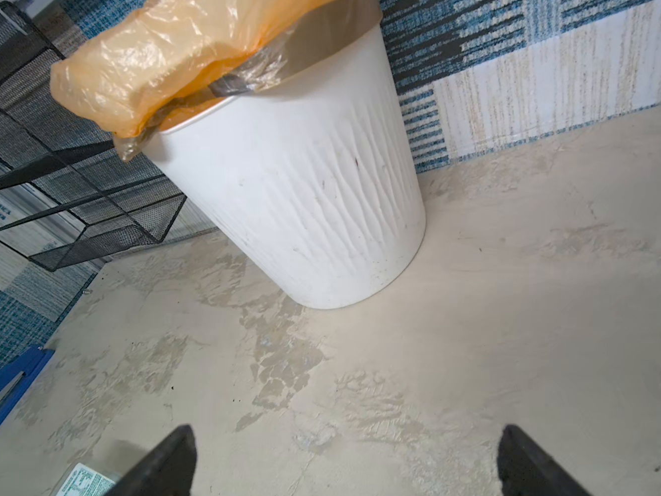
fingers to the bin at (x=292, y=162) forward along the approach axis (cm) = 20.1
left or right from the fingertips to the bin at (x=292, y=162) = left
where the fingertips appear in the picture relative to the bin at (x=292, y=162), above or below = below
